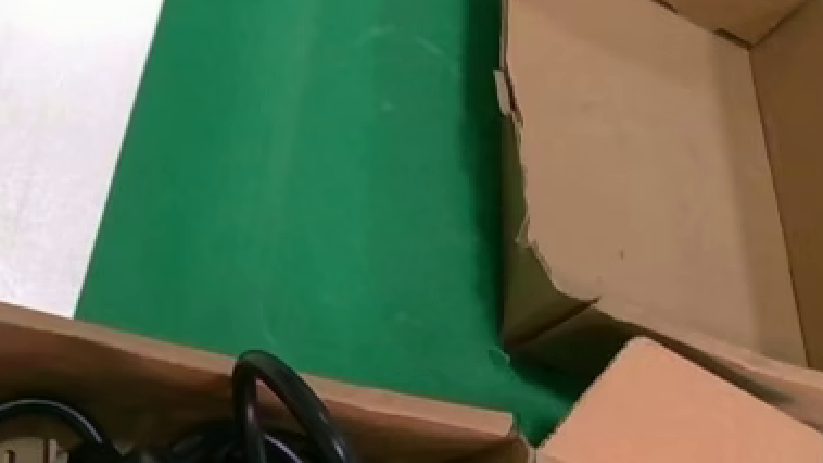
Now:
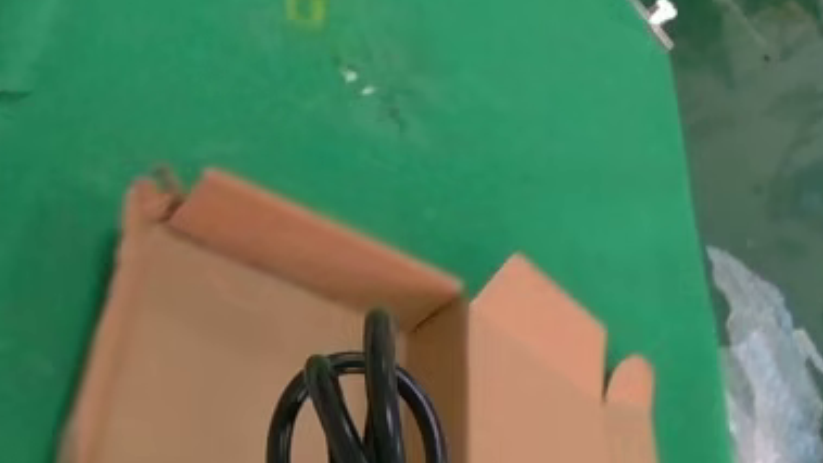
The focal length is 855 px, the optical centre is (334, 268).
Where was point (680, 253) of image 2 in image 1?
out of view
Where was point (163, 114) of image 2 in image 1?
out of view
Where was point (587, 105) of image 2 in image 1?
out of view
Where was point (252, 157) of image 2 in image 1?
out of view
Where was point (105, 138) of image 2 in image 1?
out of view
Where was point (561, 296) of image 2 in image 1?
out of view
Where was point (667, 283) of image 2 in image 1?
out of view
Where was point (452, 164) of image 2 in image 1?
out of view
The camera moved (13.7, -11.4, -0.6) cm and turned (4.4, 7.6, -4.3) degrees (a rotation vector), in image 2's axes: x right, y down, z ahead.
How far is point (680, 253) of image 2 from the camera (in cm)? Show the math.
Same point in image 1: out of view, so can't triangulate
Depth by eye ~ 76.6 cm
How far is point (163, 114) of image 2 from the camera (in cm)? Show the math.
Same point in image 1: out of view, so can't triangulate
Depth by eye ~ 50.7 cm
